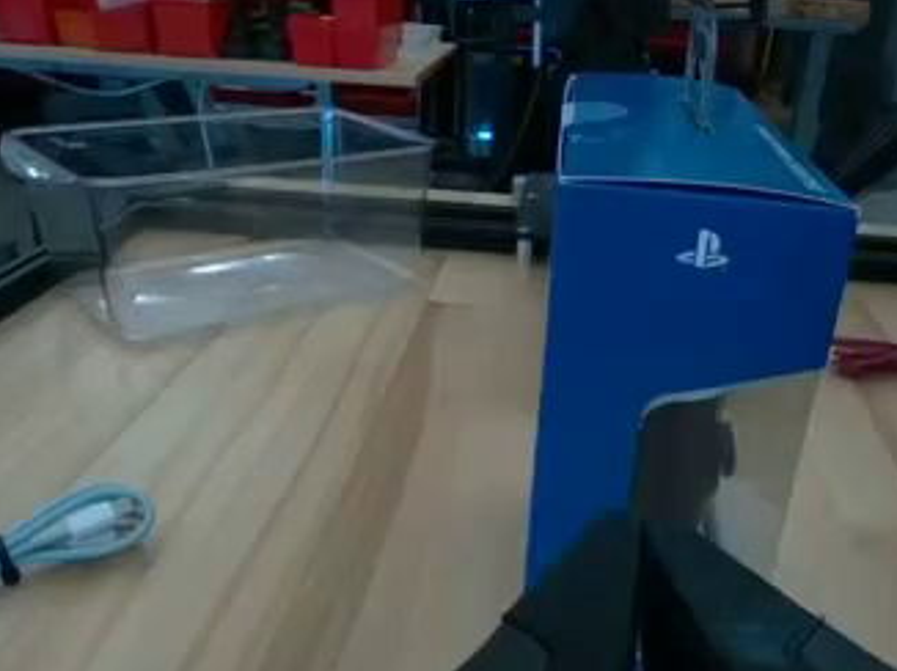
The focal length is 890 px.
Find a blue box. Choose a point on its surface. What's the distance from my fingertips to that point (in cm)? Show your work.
Where the fingertips would meet: pixel (650, 563), depth ≈ 11.0 cm
Blue box: pixel (705, 224), depth ≈ 18.9 cm
Forward = object depth - fingertip depth = 18.9 - 11.0 = 7.9 cm
Right of the fingertips ≈ 1.9 cm
Down from the fingertips ≈ -5.8 cm
Straight-line distance = √(forward² + right² + down²) = √(7.9² + 1.9² + (-5.8)²) = 10.0 cm
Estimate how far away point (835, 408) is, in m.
0.52
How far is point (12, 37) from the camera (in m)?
2.12
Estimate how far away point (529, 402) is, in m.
0.50
